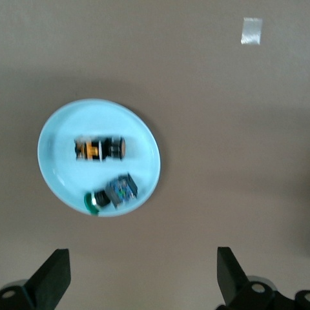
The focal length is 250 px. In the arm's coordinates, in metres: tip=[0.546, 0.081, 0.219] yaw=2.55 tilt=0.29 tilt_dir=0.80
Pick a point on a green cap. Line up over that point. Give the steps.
Green cap: at (110, 194)
Going straight down, the gripper lands at: (161, 143)
Error right in the picture: about -0.075 m
Error up in the picture: about -0.069 m
Picture right, in the arm's axes = (cos(yaw), sin(yaw)) = (cos(2.55), sin(2.55)) = (-0.830, 0.558)
Picture up, in the arm's axes = (-sin(yaw), cos(yaw)) = (-0.558, -0.830)
Move = error right * picture right + error up * picture up = -0.075 * (-0.830, 0.558) + (-0.069) * (-0.558, -0.830) = (0.101, 0.015) m
Target = tip + move = (0.546, 0.081) + (0.101, 0.015) = (0.647, 0.096) m
Distance to move = sqrt(0.101^2 + 0.015^2) = 0.102 m
Already lined up (within 0.02 m)? 0.102 >= 0.02, so no
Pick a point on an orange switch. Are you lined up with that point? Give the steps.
Orange switch: at (99, 149)
Going straight down, the gripper lands at: (161, 143)
Error right in the picture: about -0.083 m
Error up in the picture: about 0.006 m (as if seen from straight overhead; perspective puts the point's pixel below the landing spot)
Picture right, in the arm's axes = (cos(yaw), sin(yaw)) = (cos(2.55), sin(2.55)) = (-0.830, 0.558)
Picture up, in the arm's axes = (-sin(yaw), cos(yaw)) = (-0.558, -0.830)
Move = error right * picture right + error up * picture up = -0.083 * (-0.830, 0.558) + 0.006 * (-0.558, -0.830) = (0.066, -0.051) m
Target = tip + move = (0.546, 0.081) + (0.066, -0.051) = (0.612, 0.030) m
Distance to move = sqrt(0.066^2 + (-0.051)^2) = 0.083 m
Lined up (within 0.02 m)? 0.083 >= 0.02, so no
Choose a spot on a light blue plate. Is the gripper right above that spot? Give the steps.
Light blue plate: at (59, 171)
Going straight down, the gripper lands at: (161, 143)
Error right in the picture: about -0.165 m
Error up in the picture: about -0.046 m
Picture right, in the arm's axes = (cos(yaw), sin(yaw)) = (cos(2.55), sin(2.55)) = (-0.830, 0.558)
Picture up, in the arm's axes = (-sin(yaw), cos(yaw)) = (-0.558, -0.830)
Move = error right * picture right + error up * picture up = -0.165 * (-0.830, 0.558) + (-0.046) * (-0.558, -0.830) = (0.163, -0.054) m
Target = tip + move = (0.546, 0.081) + (0.163, -0.054) = (0.709, 0.027) m
Distance to move = sqrt(0.163^2 + (-0.054)^2) = 0.172 m
Lined up (within 0.02 m)? 0.172 >= 0.02, so no
